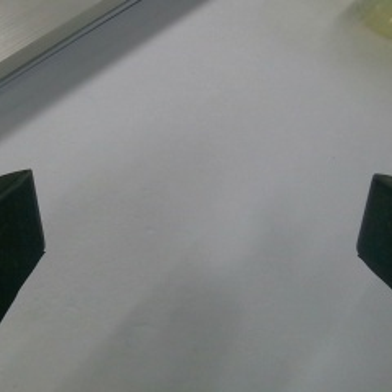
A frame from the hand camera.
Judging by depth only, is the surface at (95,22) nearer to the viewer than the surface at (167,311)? No
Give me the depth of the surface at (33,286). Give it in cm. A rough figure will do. 15 cm
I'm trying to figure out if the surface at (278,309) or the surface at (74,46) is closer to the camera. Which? The surface at (278,309)
